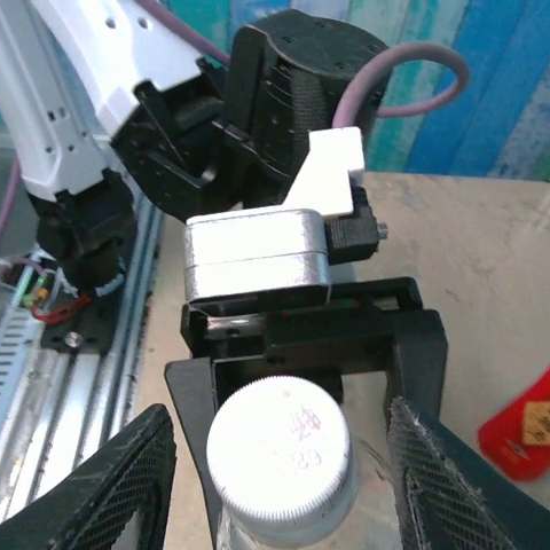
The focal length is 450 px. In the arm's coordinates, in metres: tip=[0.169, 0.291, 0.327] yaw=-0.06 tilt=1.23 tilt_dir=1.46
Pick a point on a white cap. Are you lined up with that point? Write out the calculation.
White cap: at (280, 449)
Going straight down, the gripper lands at: (283, 425)
Gap right in the image ≈ -0.002 m
Gap up in the image ≈ -0.008 m
Image right, in the arm's axes = (cos(yaw), sin(yaw)) = (cos(-0.06), sin(-0.06)) = (0.998, -0.060)
Image up, in the arm's axes = (-sin(yaw), cos(yaw)) = (0.060, 0.998)
Move = gap right × image right + gap up × image up = -0.002 × (0.998, -0.060) + (-0.008) × (0.060, 0.998) = (-0.002, -0.008) m
Target = tip + move = (0.169, 0.291) + (-0.002, -0.008) = (0.167, 0.283) m
Length of the move = √((-0.002)² + (-0.008)²) = 0.008 m
Lined up (within 0.02 m)? 0.008 < 0.02, so yes
